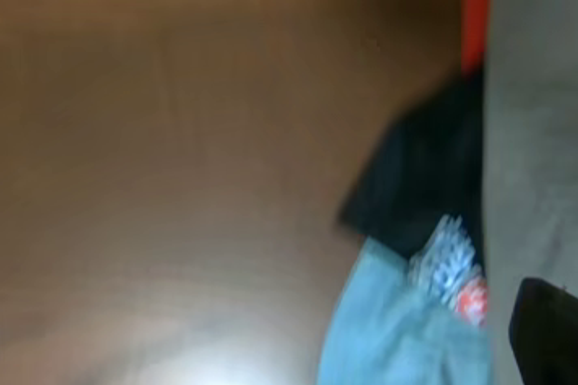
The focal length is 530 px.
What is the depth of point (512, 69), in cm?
27.1
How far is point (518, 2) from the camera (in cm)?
27.6
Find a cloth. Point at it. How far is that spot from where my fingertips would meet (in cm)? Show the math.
Where the fingertips would meet: pixel (247, 327), depth ≈ 9.5 cm
Cloth: pixel (406, 379), depth ≈ 26.9 cm
Ahead = object depth − fingertip depth = 26.9 − 9.5 = 17.4 cm
Right of the fingertips ≈ 8.1 cm
Down from the fingertips ≈ 9.1 cm
Total distance = √(ahead² + right² + down²) = √(17.4² + 8.1² + 9.1²) = 21.2 cm
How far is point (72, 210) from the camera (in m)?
0.320
